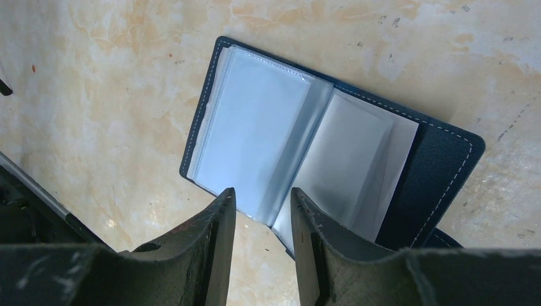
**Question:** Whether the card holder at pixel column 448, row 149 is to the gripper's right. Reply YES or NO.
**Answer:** YES

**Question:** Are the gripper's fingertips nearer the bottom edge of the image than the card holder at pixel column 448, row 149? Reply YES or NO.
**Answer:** YES

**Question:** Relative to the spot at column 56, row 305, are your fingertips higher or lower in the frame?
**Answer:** higher

